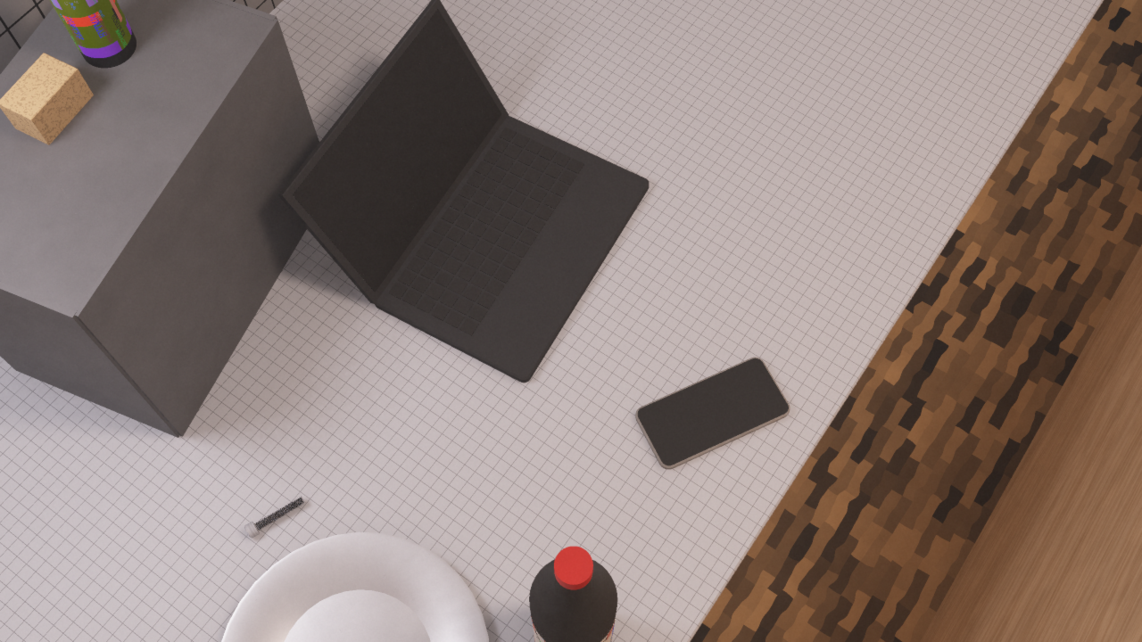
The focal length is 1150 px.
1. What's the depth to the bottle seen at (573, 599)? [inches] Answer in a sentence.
The depth of the bottle seen at (573, 599) is 36.0 inches.
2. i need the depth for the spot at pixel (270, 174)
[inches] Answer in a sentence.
The camera is separated from the spot at pixel (270, 174) by 48.2 inches.
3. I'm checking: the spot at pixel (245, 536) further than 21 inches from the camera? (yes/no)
yes
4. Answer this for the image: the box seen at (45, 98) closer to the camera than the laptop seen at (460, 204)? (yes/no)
yes
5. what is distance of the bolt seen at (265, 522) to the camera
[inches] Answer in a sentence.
The estimated depth of the bolt seen at (265, 522) from the camera is 46.9 inches.
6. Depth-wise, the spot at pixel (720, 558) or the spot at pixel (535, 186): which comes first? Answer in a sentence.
Of the spot at pixel (720, 558) and the spot at pixel (535, 186), nearest the camera position is the spot at pixel (720, 558).
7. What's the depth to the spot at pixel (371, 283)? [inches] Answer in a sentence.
Along the camera's viewing axis, the spot at pixel (371, 283) is 50.9 inches out.
